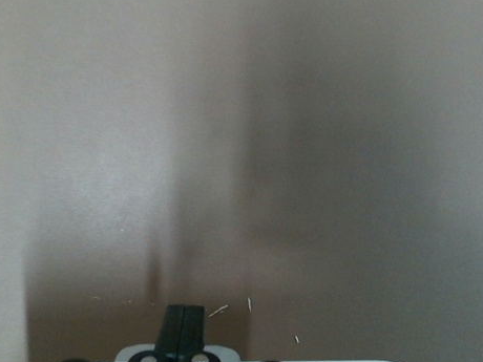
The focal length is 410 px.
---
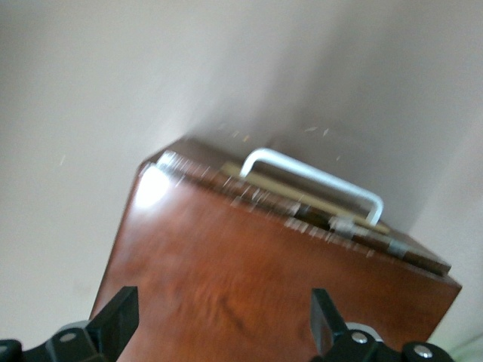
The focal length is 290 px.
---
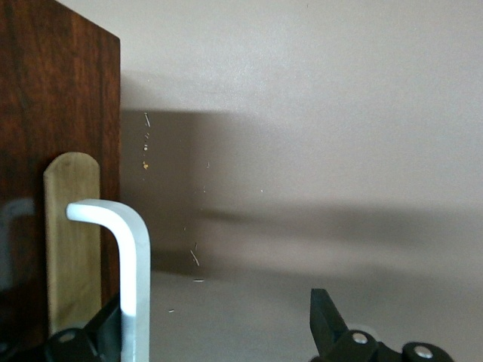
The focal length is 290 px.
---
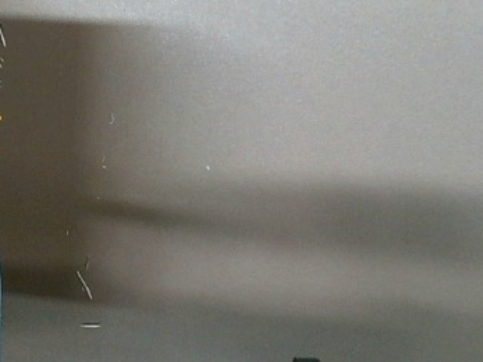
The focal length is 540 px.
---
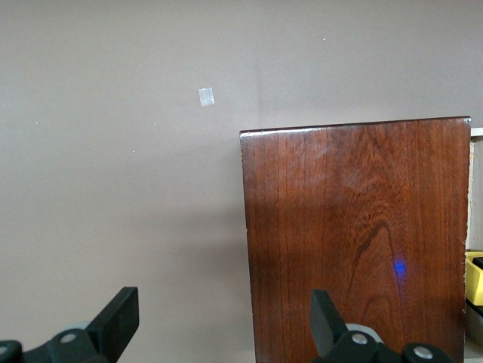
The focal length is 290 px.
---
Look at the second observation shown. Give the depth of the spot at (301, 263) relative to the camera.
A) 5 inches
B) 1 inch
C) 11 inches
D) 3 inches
C
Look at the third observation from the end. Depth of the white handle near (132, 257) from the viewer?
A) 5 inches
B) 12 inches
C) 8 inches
A
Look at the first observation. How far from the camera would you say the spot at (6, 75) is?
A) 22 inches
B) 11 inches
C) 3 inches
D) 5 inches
B
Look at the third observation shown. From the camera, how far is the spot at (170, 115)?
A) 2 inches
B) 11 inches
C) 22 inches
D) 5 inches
B
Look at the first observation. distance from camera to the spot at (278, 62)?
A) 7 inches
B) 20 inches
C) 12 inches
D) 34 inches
C
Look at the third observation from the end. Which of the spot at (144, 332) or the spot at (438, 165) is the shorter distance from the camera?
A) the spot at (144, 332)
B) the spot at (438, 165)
A
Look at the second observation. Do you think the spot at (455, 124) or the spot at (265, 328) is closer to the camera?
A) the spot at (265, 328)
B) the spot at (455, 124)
A
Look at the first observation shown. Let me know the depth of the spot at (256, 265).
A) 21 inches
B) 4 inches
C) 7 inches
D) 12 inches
D
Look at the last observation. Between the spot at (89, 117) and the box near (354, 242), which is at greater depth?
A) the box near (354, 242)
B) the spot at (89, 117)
B
